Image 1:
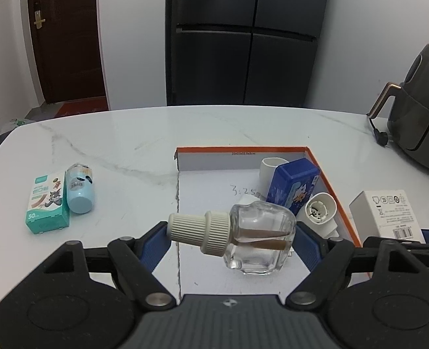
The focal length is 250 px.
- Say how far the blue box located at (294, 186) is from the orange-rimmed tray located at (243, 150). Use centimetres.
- 13 cm.
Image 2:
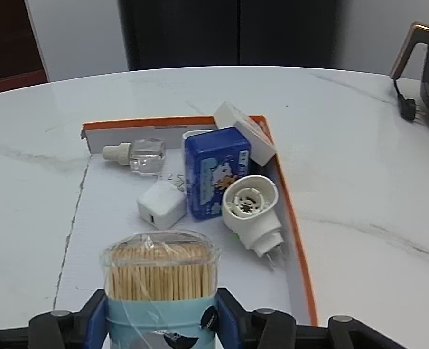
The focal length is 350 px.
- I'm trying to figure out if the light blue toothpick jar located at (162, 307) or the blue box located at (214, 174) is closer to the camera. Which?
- The light blue toothpick jar.
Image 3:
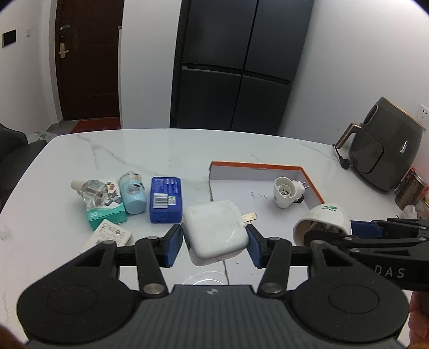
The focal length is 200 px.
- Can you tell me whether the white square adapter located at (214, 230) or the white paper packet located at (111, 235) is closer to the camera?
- The white square adapter.
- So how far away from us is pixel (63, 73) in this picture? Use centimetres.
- 151 cm.
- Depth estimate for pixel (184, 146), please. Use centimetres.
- 54 cm.
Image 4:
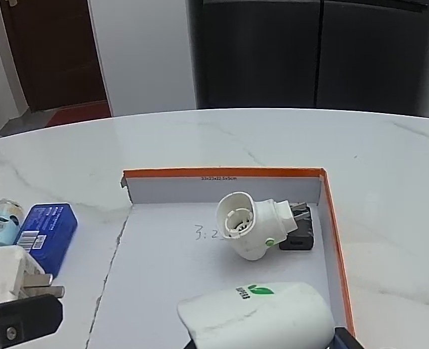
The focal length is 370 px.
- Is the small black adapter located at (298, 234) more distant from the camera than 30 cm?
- Yes.
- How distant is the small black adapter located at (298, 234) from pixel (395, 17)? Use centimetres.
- 115 cm.
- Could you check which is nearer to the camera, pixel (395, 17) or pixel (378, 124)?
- Pixel (378, 124).
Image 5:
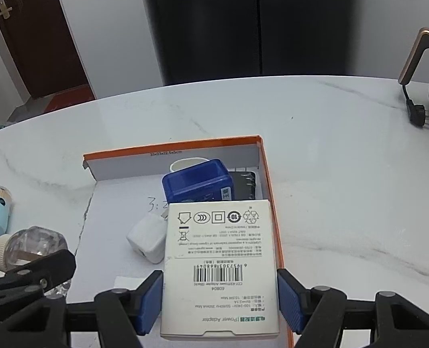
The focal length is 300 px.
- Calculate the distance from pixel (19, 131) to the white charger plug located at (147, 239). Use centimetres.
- 48 cm.
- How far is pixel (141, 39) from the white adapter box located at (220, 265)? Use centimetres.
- 125 cm.
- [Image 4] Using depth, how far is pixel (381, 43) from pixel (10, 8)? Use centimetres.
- 221 cm.
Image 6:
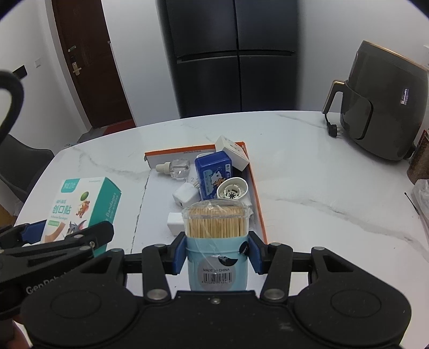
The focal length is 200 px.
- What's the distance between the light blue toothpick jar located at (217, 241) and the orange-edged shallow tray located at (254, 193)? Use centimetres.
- 23 cm.
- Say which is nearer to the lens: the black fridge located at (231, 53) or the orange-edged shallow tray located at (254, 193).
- The orange-edged shallow tray.
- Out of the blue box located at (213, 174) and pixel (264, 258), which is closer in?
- Pixel (264, 258).
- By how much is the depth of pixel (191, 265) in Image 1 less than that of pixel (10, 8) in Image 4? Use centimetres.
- 175 cm.
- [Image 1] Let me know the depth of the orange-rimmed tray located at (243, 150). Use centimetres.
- 40 cm.
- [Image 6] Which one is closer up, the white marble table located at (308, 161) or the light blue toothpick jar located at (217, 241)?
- The light blue toothpick jar.
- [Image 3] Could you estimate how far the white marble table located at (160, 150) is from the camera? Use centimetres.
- 51 cm.
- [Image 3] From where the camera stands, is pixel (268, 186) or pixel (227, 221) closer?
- Pixel (227, 221).
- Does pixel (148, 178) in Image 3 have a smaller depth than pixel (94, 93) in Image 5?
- Yes.
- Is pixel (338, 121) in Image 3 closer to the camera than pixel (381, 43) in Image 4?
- Yes.
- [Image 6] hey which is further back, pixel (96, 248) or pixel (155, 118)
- Pixel (155, 118).
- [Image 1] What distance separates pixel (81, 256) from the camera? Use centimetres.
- 8 cm.
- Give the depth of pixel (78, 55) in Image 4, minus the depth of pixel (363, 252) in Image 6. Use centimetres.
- 198 cm.
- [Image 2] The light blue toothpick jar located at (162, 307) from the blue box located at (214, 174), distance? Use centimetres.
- 23 cm.
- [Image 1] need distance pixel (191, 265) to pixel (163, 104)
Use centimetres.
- 120 cm.
